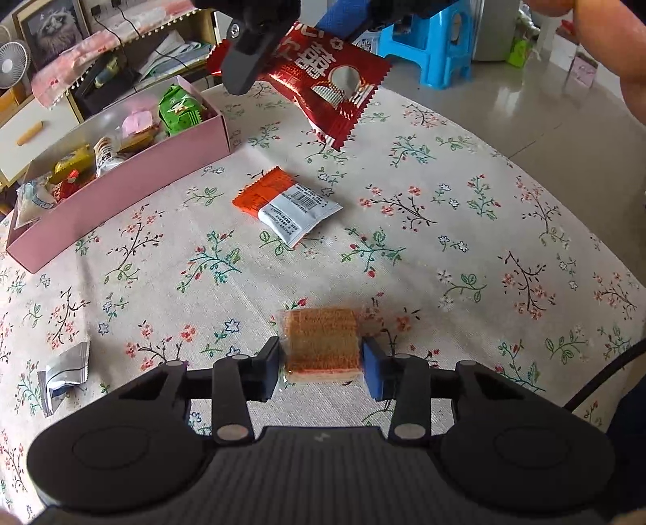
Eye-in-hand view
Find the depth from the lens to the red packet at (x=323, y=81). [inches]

3.8 in

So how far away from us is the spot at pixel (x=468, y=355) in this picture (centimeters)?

15.0 cm

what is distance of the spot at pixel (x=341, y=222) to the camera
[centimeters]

20.4 cm

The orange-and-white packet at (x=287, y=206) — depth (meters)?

0.200 m

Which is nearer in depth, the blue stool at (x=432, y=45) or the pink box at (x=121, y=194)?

the pink box

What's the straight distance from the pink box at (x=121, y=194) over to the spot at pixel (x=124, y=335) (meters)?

0.128 m

